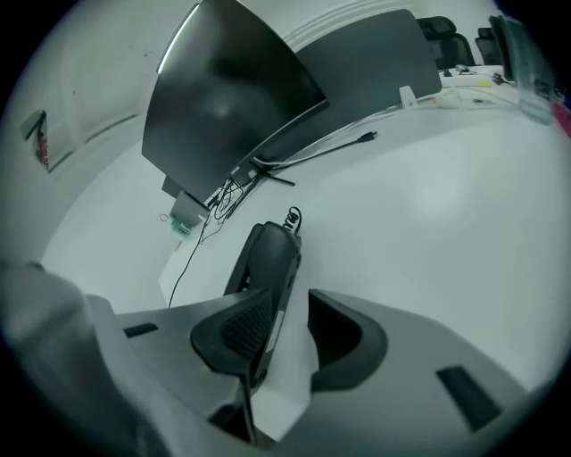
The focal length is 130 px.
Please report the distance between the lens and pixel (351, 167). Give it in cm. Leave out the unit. 25.2
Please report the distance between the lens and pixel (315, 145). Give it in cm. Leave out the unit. 43.3
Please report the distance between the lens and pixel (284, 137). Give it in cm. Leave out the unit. 43.0
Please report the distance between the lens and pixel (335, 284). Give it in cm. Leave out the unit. 14.9
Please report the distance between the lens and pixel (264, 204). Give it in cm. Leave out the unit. 39.9
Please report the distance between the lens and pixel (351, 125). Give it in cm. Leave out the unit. 34.9
